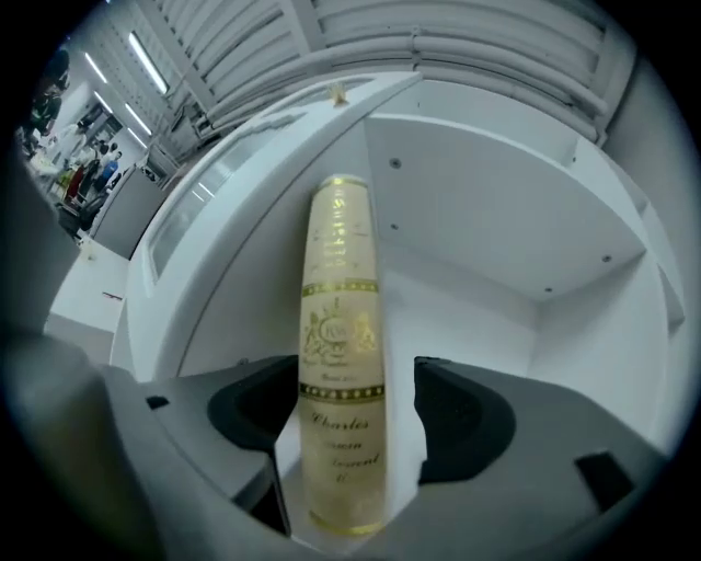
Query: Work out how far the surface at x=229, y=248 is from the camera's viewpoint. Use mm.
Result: The z-distance from the camera to the surface at x=229, y=248 is 86 mm.
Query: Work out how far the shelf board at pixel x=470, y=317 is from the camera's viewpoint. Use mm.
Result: The z-distance from the camera to the shelf board at pixel x=470, y=317 is 260 mm.
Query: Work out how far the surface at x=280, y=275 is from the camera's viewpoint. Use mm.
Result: The z-distance from the camera to the surface at x=280, y=275 is 129 mm.
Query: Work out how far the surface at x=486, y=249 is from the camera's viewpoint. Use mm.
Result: The z-distance from the camera to the surface at x=486, y=249 is 221 mm.
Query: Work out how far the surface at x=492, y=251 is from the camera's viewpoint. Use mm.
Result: The z-distance from the camera to the surface at x=492, y=251 is 217 mm.
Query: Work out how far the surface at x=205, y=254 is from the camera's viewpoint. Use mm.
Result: The z-distance from the camera to the surface at x=205, y=254 is 76 mm.
